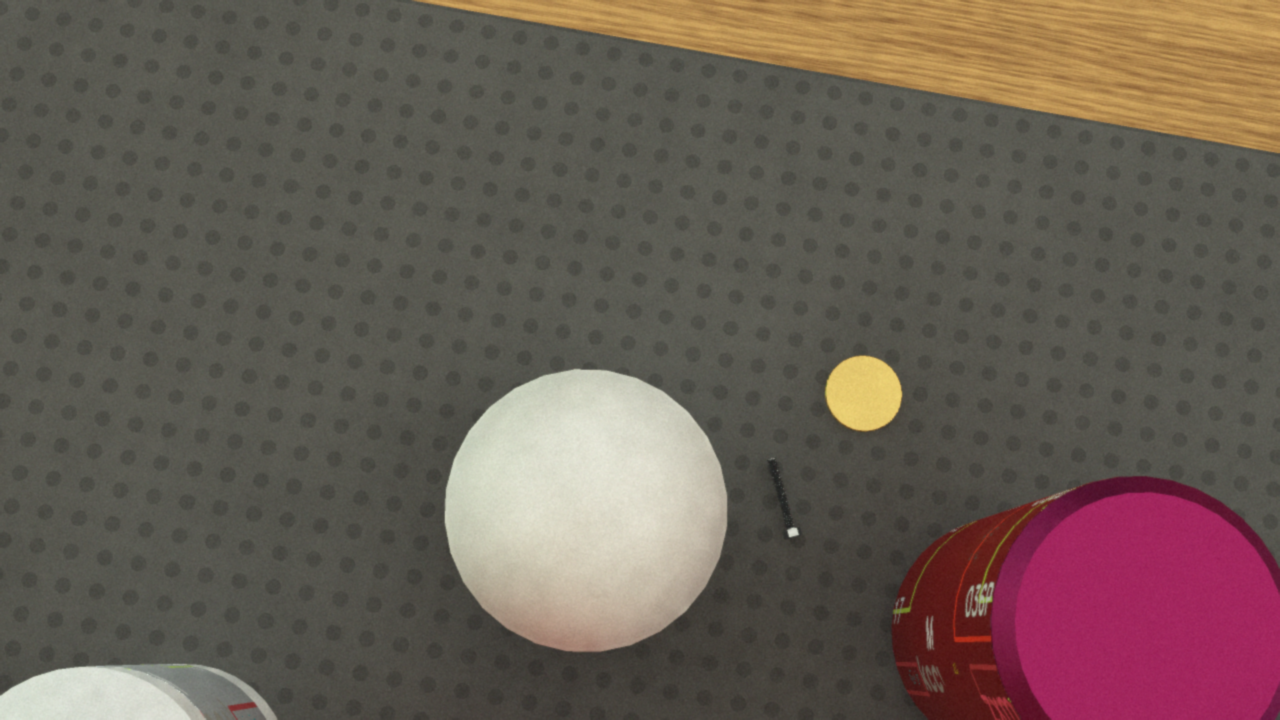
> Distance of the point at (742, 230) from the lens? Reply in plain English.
That's 48.1 cm.
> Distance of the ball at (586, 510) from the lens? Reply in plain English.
That's 39.1 cm.
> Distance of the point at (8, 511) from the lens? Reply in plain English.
That's 45.9 cm.
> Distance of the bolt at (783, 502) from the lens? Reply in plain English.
That's 46.4 cm.
